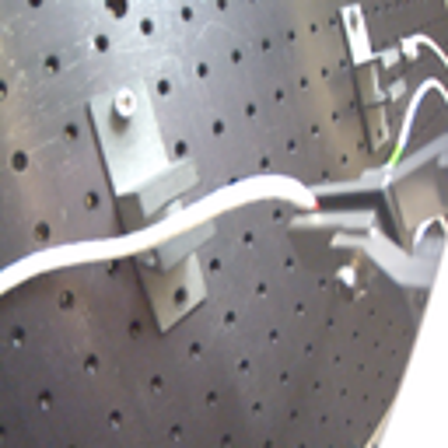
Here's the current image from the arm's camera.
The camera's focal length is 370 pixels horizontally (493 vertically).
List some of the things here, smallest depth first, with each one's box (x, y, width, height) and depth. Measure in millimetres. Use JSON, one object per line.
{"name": "white cable", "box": [0, 175, 318, 119], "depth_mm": 127}
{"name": "gray metal bracket", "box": [91, 80, 123, 252], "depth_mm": 139}
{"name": "silver screw", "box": [116, 88, 20, 31], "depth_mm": 155}
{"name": "gray metal bracket", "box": [340, 4, 66, 146], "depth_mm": 272}
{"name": "white cable", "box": [402, 35, 46, 31], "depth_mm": 311}
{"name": "white cable", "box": [396, 77, 52, 73], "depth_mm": 336}

